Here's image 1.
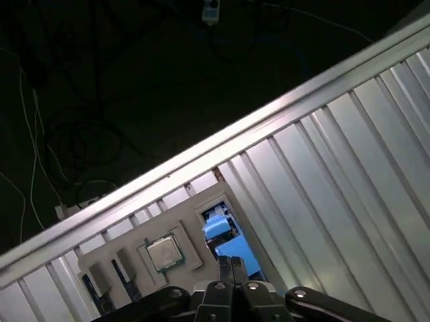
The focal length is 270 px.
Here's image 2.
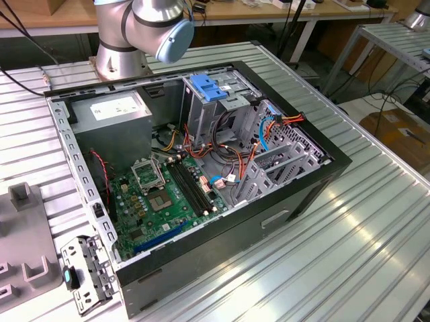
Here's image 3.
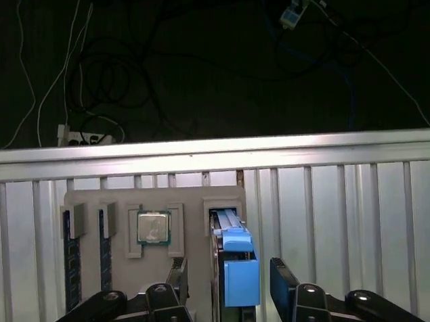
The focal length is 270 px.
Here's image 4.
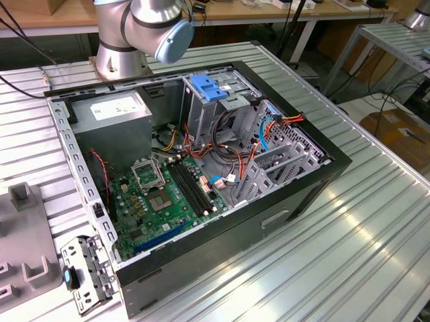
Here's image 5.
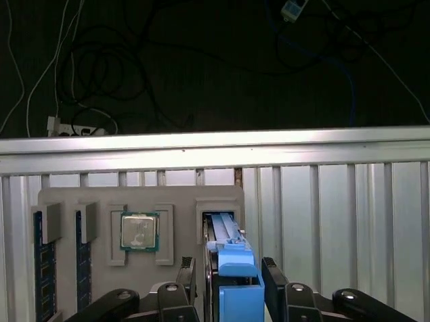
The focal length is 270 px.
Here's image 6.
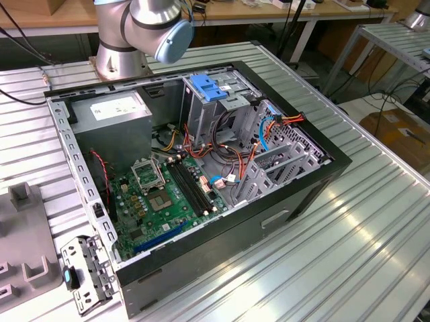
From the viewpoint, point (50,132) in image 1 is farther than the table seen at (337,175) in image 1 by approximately eight hundred thirty-eight millimetres.
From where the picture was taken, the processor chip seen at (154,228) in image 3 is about two hundred ninety-one millimetres away.
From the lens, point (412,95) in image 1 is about three hundred forty-one millimetres away.
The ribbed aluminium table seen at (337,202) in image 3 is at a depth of three hundred fifteen millimetres.
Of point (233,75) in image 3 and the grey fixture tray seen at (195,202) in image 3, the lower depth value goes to the grey fixture tray seen at (195,202) in image 3.
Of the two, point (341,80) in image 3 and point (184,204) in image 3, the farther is point (341,80) in image 3.
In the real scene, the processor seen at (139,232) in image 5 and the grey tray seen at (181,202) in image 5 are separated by forty-nine millimetres, point to point.
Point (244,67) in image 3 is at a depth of one thousand one hundred forty-four millimetres.
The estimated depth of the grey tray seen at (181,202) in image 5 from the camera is two hundred sixty-nine millimetres.
